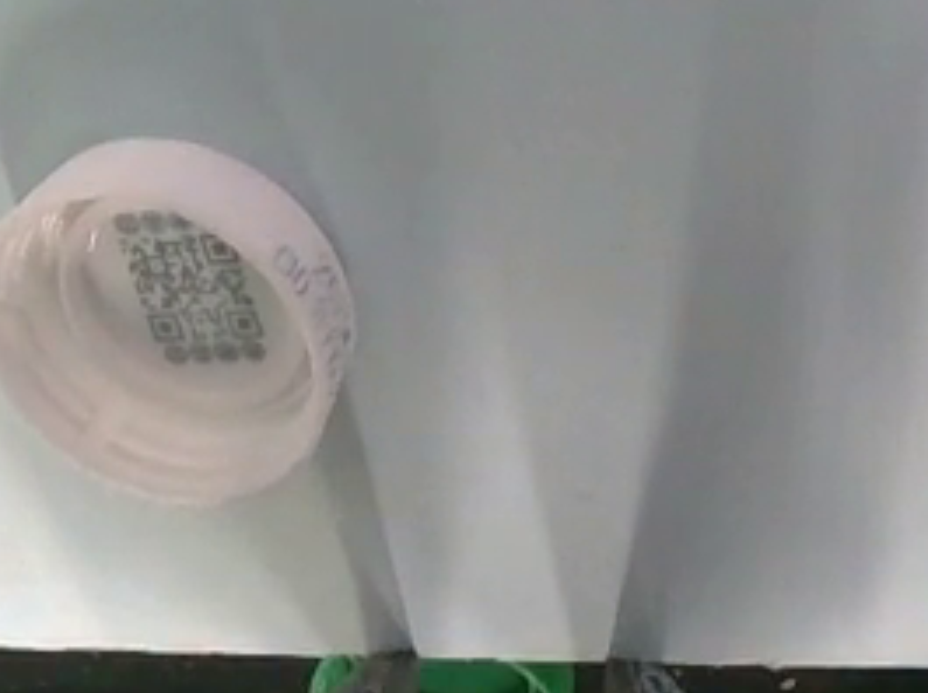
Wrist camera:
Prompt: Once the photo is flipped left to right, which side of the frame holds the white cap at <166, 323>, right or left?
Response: right

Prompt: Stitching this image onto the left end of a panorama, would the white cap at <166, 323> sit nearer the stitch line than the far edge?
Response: no

